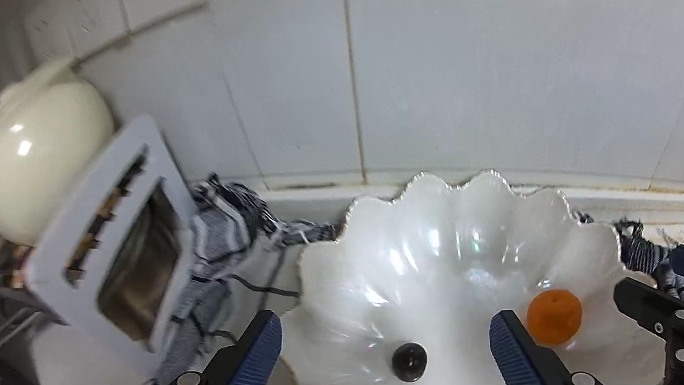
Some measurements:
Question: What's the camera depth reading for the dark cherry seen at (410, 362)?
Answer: 21.9 centimetres

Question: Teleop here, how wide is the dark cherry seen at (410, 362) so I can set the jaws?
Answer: 2.6 centimetres

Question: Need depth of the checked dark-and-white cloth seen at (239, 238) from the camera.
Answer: 29.4 centimetres

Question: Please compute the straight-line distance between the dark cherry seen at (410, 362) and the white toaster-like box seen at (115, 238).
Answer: 24.3 centimetres

